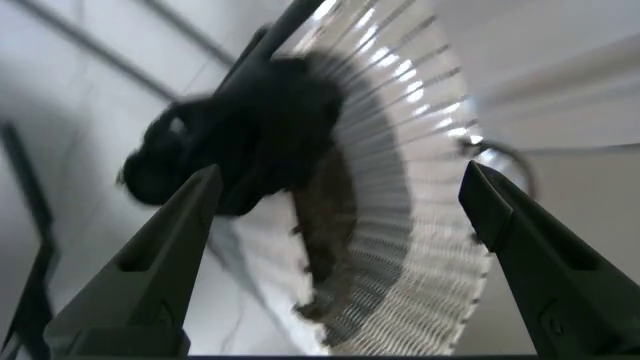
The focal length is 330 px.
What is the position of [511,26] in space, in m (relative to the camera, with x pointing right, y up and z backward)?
(0.417, 0.330, -0.691)

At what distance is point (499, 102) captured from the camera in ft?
2.95

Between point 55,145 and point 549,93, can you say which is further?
point 549,93

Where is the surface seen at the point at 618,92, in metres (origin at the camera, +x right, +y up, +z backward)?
(0.677, 0.195, -0.719)

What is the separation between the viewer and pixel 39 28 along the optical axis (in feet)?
1.82

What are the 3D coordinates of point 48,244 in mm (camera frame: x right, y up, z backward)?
(-485, -118, -571)

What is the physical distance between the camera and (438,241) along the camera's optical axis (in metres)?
0.50

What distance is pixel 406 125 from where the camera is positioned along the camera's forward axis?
1.679ft

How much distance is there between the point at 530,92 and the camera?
0.82 meters

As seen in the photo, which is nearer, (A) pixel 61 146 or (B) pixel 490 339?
(A) pixel 61 146

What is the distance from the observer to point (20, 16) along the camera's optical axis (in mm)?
541

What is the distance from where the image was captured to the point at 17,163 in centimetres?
54.4

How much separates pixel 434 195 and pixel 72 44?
687 mm

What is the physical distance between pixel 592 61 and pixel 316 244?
704 mm

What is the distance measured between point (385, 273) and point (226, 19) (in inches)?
24.72

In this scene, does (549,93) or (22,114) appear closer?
(22,114)

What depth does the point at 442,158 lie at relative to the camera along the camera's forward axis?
0.48 meters

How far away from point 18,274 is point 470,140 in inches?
30.11

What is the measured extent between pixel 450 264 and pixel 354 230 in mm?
209

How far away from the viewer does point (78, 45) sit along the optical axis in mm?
582

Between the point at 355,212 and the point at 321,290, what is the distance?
0.533ft
